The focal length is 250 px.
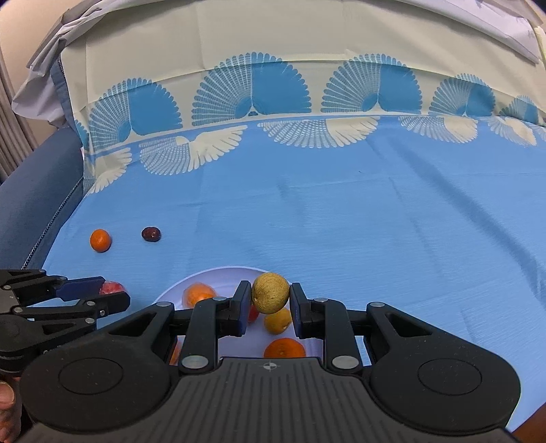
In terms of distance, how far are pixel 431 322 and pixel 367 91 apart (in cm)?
51.7

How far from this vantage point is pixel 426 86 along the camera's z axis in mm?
485

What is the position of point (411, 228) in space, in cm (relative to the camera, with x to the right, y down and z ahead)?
(18.6, 0.0, 30.2)

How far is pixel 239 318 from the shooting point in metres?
0.094

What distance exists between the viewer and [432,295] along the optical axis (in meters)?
0.232

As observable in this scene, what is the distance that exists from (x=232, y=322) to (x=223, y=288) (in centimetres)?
19.0

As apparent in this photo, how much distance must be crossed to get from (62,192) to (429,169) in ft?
2.487

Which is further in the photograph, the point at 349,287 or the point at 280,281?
the point at 349,287

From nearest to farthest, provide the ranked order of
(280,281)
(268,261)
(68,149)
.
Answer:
(280,281), (268,261), (68,149)

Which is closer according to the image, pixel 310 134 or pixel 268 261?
pixel 268 261

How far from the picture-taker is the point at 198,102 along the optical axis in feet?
1.697

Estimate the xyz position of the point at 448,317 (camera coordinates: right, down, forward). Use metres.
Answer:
(0.187, 0.094, 0.210)

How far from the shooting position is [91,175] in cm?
54.4

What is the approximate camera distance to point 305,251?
308 mm

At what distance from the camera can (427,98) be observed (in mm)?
504

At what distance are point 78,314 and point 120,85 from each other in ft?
1.862

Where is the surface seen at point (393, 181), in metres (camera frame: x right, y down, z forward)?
(0.194, -0.074, 0.368)

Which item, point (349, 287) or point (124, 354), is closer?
point (124, 354)

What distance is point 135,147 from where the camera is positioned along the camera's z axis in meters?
0.555

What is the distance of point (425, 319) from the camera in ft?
0.711

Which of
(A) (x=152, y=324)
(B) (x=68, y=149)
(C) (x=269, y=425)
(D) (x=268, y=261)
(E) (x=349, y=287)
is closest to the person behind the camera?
(C) (x=269, y=425)

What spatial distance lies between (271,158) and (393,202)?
23.0cm

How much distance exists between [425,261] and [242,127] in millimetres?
457
